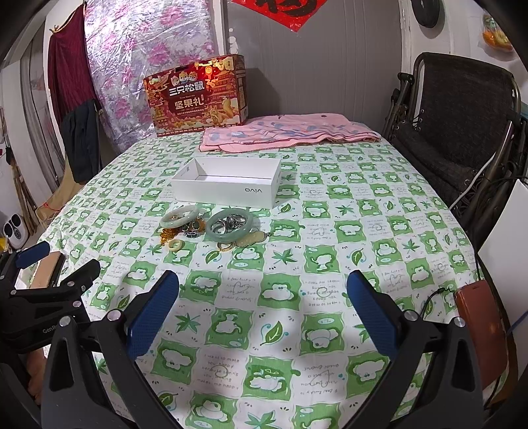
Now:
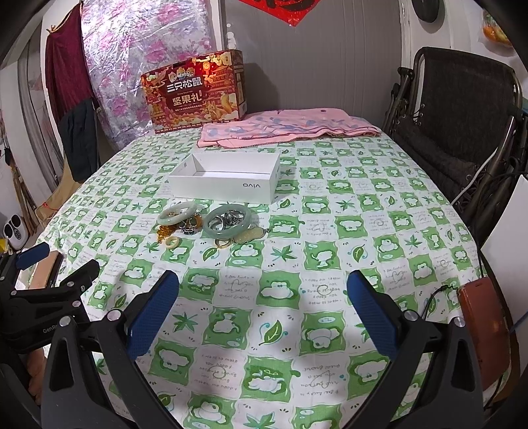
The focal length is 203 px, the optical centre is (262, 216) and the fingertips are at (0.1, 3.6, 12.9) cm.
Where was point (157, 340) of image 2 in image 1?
[159, 340]
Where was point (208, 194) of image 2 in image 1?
[210, 198]
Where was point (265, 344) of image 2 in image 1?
[266, 344]
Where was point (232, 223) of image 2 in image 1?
[234, 227]
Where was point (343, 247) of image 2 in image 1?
[342, 250]
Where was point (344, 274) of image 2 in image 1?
[343, 276]
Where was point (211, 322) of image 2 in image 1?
[214, 323]
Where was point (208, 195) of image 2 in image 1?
[210, 199]
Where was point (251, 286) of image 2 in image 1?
[253, 288]
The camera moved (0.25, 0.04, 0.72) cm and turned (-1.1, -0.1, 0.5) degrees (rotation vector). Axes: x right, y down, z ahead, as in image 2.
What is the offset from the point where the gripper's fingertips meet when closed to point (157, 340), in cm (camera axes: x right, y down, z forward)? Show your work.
In image 1: (159, 340)
Lens distortion: too large to triangulate
Depth ~ 16.2 cm
Right of the camera ~ -11.0 cm
Down from the camera ~ 12.9 cm
Offset = (right, down, depth) - fingertips = (-11.0, 12.9, 16.2) - (0.1, 3.6, 12.9) = (-11.1, 9.3, 3.3) cm
Would the fingertips close on that exact spot? no
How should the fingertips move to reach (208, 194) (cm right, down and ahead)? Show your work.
In image 1: (210, 198)
Lens distortion: small
With the camera's turn undone = (210, 198) rotated by (1.1, 0.1, -0.5) degrees = (210, 195)
Disparity in x = 210 - 208 = 2 px, too small to triangulate
Depth ~ 32.6 cm
Right of the camera ~ -8.9 cm
Down from the camera ~ -3.6 cm
Offset = (right, down, depth) - fingertips = (-8.9, -3.6, 32.6) - (0.1, 3.6, 12.9) = (-9.0, -7.2, 19.7) cm
Would the fingertips close on that exact spot? no
